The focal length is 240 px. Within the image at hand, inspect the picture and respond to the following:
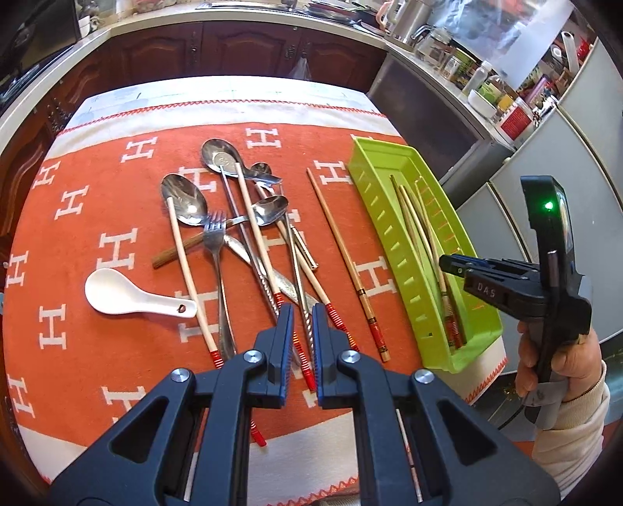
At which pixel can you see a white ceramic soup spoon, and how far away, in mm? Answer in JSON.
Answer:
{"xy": [128, 295], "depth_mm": 163}

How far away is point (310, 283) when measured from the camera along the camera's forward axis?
22.7cm

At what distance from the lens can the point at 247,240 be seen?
219 millimetres

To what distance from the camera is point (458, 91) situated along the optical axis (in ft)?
2.05

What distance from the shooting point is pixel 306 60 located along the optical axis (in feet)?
2.44

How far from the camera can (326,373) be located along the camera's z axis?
0.07 m

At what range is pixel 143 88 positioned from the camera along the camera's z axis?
31.8 centimetres

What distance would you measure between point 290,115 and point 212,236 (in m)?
0.26

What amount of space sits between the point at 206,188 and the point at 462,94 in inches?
36.62

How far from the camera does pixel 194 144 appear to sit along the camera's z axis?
27.0cm

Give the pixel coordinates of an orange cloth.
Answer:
(97, 194)

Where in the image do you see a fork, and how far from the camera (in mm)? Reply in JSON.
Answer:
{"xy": [216, 241], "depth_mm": 199}

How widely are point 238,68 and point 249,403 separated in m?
1.00

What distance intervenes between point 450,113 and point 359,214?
0.62 meters

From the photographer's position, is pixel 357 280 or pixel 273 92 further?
pixel 273 92

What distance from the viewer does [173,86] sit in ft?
1.10

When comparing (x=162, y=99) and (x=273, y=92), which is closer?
(x=162, y=99)

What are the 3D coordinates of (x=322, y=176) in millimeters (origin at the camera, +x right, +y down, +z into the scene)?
(22, -90, 301)

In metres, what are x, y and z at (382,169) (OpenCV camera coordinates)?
(0.120, -0.116, 0.344)

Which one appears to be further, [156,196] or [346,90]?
[346,90]
